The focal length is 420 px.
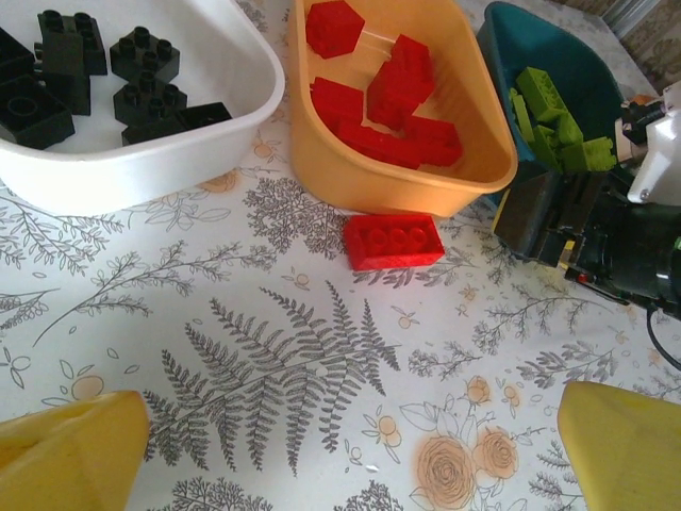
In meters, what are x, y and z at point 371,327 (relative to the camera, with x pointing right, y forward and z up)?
(0.018, 0.264, -0.045)

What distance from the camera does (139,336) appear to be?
21.0cm

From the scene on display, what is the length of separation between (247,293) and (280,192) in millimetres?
80

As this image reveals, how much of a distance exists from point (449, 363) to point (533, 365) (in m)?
0.07

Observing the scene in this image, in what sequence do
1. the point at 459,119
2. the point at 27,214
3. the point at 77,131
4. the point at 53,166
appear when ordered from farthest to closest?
the point at 459,119 > the point at 77,131 > the point at 27,214 > the point at 53,166

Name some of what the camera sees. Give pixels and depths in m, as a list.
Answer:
- orange tub (361, 182): 0.257 m
- white tub (138, 169): 0.198 m
- small black bricks (148, 63): 0.265 m

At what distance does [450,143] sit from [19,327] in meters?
0.31

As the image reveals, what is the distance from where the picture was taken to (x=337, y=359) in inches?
9.65

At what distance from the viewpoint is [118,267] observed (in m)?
0.22

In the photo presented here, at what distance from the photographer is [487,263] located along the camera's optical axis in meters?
0.33

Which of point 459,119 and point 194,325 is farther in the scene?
point 459,119

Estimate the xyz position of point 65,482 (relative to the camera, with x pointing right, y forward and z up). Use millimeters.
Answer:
(-47, 70, -39)

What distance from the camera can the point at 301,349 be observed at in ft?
0.79

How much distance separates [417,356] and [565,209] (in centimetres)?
13.4

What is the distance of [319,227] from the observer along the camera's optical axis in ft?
0.94

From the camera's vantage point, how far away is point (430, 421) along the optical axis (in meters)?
0.25

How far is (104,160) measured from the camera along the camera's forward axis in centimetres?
17.7

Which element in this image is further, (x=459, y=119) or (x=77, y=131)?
(x=459, y=119)
